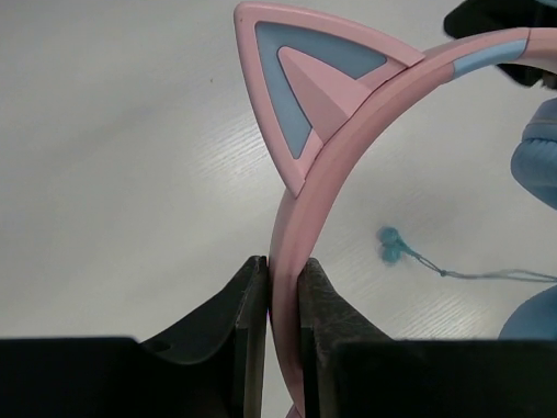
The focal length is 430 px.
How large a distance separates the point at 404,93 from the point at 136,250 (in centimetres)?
32.6

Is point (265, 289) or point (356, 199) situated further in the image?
point (356, 199)

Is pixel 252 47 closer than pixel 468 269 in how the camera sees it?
Yes

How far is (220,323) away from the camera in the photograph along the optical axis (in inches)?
3.44

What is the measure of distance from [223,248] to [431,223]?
205mm

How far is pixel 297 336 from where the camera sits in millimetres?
127

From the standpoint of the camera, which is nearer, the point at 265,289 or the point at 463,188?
the point at 265,289

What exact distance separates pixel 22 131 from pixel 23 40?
0.087 metres

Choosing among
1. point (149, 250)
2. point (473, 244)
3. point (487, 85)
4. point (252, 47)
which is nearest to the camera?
point (252, 47)

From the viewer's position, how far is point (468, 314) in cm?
40.9

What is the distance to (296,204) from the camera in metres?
0.122

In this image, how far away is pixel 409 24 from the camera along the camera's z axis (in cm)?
44.9

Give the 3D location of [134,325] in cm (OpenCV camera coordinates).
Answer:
(-12.6, 10.2, 38.0)

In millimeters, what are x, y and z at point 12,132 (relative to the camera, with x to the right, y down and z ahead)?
(-239, -69, 396)

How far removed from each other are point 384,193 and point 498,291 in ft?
0.496

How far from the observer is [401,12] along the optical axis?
0.451 metres

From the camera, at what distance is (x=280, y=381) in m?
0.385

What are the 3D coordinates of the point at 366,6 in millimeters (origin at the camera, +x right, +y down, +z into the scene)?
(93, -213, 448)

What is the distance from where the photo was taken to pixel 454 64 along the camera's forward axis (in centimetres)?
11.4

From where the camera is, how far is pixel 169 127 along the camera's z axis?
41.0cm

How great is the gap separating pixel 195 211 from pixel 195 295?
7.7 cm

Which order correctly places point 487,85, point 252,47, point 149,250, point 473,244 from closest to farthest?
point 252,47
point 149,250
point 473,244
point 487,85
